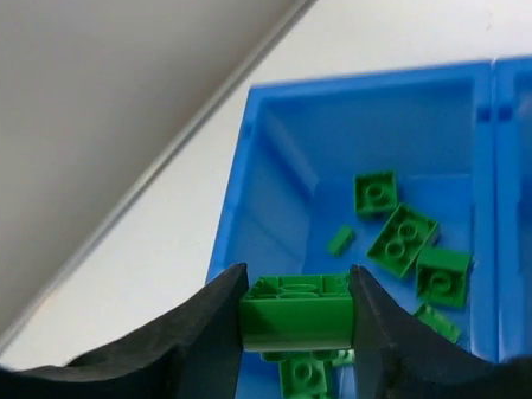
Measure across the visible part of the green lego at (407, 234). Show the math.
True size ~ 4.7 cm
Endpoints: (385, 269), (422, 214)
Apparent size = sqrt((422 - 385)**2 + (269 - 214)**2) = 66 px
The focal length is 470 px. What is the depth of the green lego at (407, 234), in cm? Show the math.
Depth = focal length * true size / apparent size = 470 * 4.7 / 66 = 33.5 cm
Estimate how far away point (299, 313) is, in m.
0.127
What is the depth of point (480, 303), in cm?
20.7
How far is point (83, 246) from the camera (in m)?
0.462
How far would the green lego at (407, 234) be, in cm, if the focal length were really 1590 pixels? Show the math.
Depth = focal length * true size / apparent size = 1590 * 4.7 / 66 = 113.2 cm
